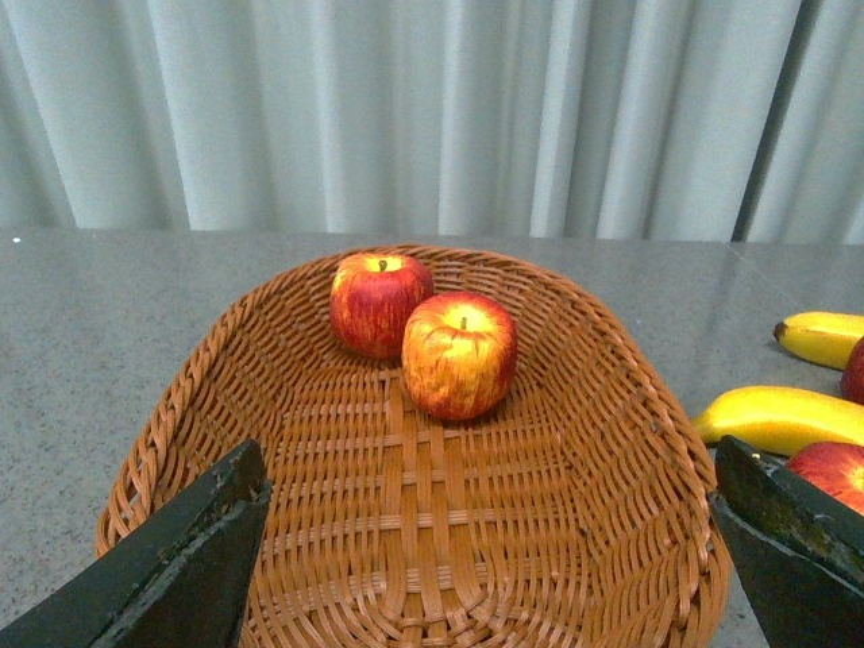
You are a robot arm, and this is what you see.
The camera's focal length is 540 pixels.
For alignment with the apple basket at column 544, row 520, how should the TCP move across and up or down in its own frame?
4.6 centimetres right and 14.0 centimetres down, then it's aligned.

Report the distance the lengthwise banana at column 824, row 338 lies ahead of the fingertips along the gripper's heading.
Looks like 26.2 centimetres.

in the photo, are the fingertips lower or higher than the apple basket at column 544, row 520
In the photo, the fingertips appear higher than the apple basket at column 544, row 520.

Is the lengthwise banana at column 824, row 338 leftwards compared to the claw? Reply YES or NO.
NO.

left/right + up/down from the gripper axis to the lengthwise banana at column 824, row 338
Aligning the claw with the lengthwise banana at column 824, row 338 in the gripper frame takes 28.2 centimetres right and 13.2 centimetres down.

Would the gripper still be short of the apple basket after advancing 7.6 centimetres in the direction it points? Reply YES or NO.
YES.

